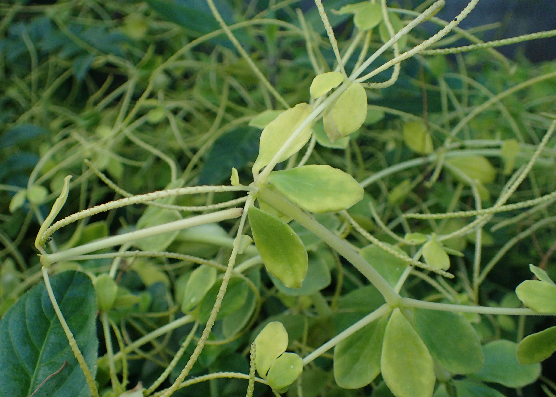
* **camera-to-green stem at (143, 234) distance:** 163 millimetres
* **the yellow-green leaf at (317, 188) depth from viewpoint:** 166 millimetres
* **camera depth of point (317, 176):** 169 millimetres
* **nearest to cam (point (234, 330)|point (353, 105)):** Point (353, 105)
* **spatial distance the yellow-green leaf at (317, 188) to the green stem at (143, 234):** 57 millimetres
* **depth reading for point (271, 143):** 179 millimetres
